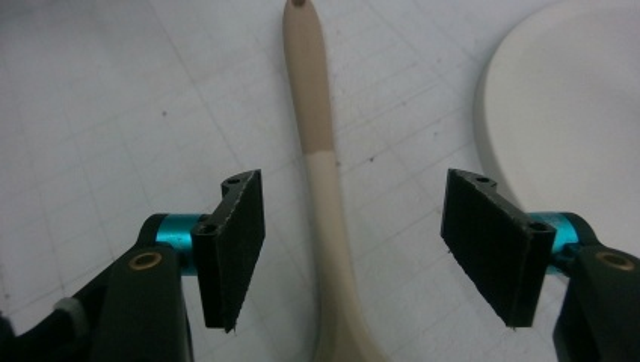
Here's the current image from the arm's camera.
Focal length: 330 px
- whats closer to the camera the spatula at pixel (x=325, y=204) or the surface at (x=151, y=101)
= spatula at pixel (x=325, y=204)
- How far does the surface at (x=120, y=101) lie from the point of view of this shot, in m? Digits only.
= 0.190
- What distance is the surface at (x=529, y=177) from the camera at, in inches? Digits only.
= 5.9
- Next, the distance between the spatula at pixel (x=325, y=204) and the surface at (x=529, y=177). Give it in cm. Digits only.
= 9.5
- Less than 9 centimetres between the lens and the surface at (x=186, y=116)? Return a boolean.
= false
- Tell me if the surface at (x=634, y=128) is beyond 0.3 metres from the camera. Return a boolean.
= false
